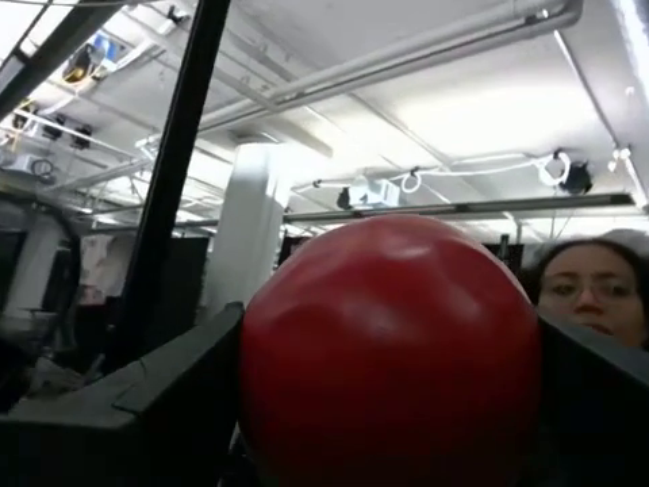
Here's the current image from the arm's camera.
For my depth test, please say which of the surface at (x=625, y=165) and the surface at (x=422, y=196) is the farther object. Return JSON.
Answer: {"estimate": "surface at (x=422, y=196)"}
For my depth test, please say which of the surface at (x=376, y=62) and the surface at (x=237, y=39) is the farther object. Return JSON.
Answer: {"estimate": "surface at (x=237, y=39)"}
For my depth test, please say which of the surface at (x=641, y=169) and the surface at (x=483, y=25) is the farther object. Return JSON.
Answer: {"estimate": "surface at (x=641, y=169)"}
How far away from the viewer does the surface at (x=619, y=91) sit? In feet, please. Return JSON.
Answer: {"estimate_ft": 8.0}
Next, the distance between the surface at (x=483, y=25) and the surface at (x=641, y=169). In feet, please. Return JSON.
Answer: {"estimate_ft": 6.3}
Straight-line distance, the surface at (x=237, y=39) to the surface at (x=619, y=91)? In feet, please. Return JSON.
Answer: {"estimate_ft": 7.7}
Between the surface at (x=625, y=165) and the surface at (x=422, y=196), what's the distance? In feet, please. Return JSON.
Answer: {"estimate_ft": 5.1}
